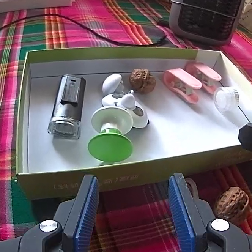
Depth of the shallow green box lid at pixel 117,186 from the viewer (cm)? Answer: 16.3 cm
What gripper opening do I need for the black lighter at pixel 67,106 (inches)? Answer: 1.0 in
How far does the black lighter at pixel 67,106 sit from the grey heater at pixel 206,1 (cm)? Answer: 28.4 cm
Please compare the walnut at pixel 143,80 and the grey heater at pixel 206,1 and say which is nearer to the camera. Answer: the walnut
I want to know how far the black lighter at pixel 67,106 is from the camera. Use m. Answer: 0.189 m
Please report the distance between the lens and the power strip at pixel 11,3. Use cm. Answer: 36.4 cm
